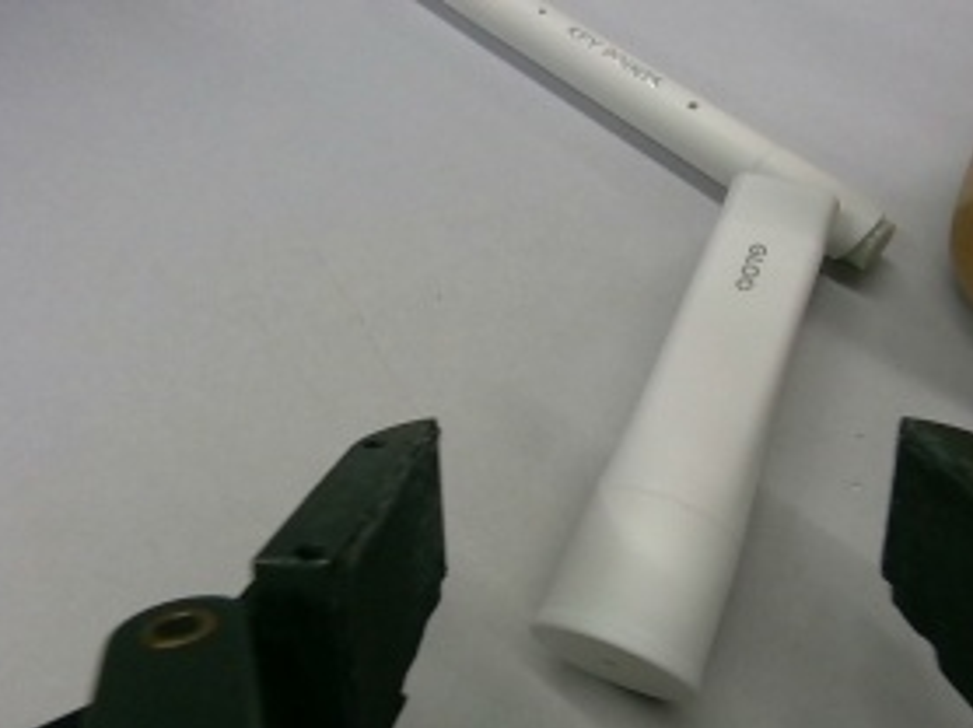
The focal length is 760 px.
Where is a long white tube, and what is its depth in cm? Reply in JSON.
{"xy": [575, 54], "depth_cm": 16.9}
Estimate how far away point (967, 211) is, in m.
0.132
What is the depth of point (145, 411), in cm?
14.3
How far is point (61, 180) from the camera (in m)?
0.175
